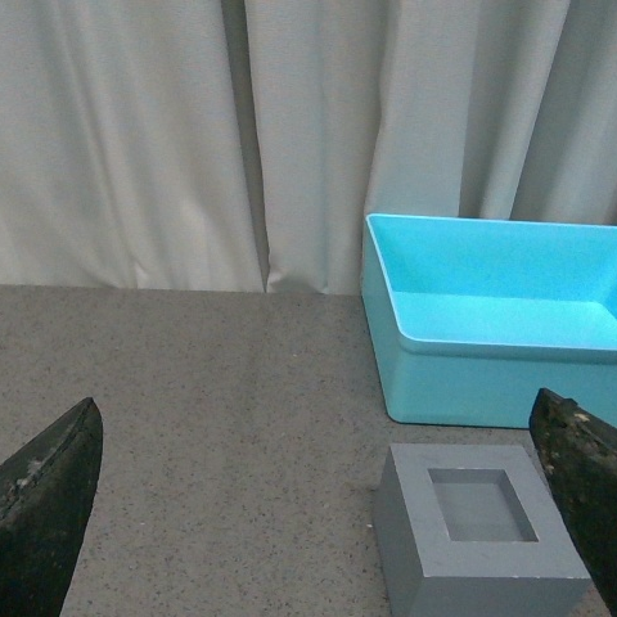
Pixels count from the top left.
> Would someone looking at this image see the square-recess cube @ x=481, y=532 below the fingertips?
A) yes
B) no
A) yes
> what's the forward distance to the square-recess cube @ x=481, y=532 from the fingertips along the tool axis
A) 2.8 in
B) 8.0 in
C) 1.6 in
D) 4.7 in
D) 4.7 in
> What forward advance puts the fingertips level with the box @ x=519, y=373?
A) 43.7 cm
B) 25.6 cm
B) 25.6 cm
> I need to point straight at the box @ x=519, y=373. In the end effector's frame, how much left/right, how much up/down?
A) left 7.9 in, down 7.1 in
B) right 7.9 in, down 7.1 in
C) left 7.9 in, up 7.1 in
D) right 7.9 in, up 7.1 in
B) right 7.9 in, down 7.1 in
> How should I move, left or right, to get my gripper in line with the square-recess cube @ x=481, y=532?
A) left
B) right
B) right
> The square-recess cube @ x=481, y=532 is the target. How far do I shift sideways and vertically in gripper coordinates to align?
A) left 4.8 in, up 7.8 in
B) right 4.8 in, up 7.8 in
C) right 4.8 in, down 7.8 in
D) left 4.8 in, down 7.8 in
C) right 4.8 in, down 7.8 in
